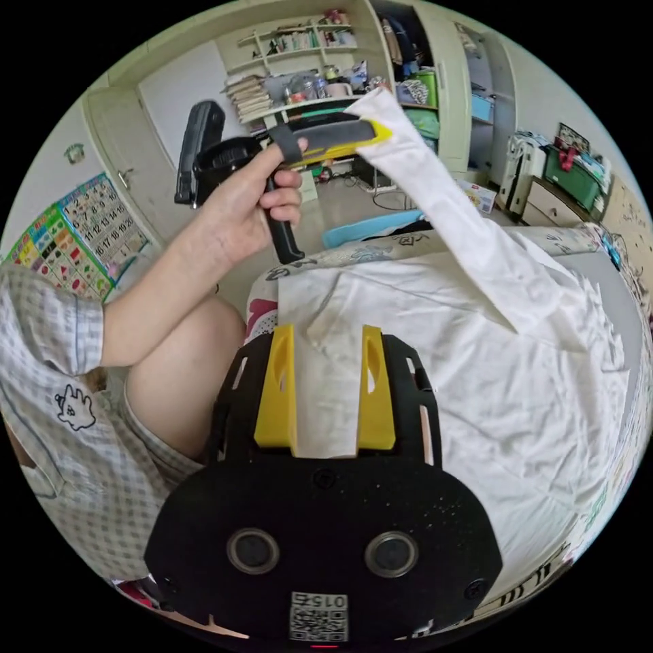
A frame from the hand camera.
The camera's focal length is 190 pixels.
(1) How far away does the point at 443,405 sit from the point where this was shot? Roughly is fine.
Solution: 22 centimetres.
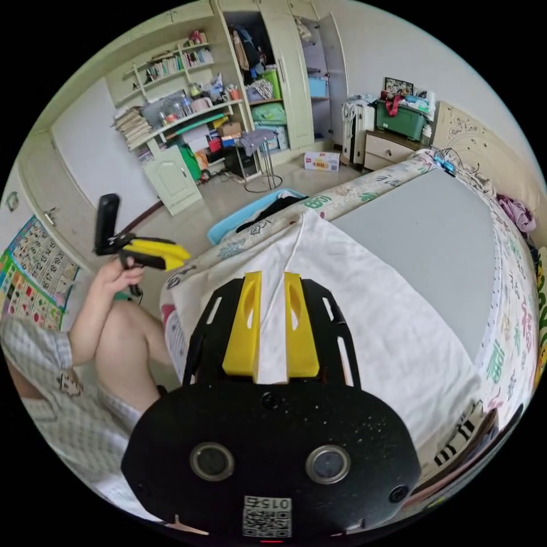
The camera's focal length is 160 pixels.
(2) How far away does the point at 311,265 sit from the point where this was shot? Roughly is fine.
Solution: 38 centimetres.
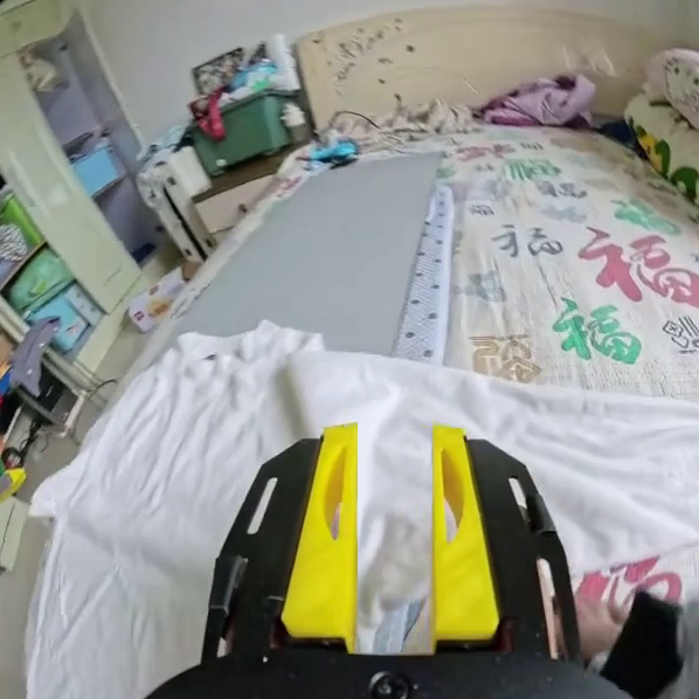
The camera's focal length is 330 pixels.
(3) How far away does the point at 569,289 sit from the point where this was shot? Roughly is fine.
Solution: 52 centimetres.
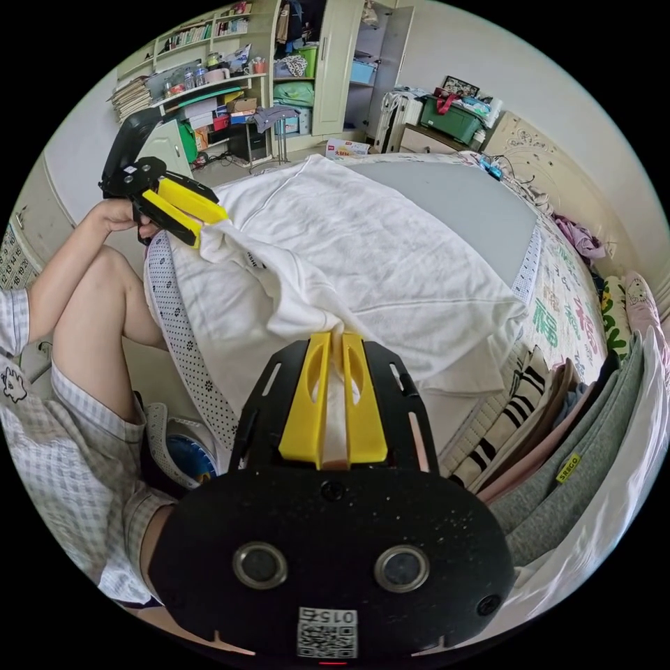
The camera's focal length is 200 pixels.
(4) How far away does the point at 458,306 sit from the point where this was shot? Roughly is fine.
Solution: 28 centimetres.
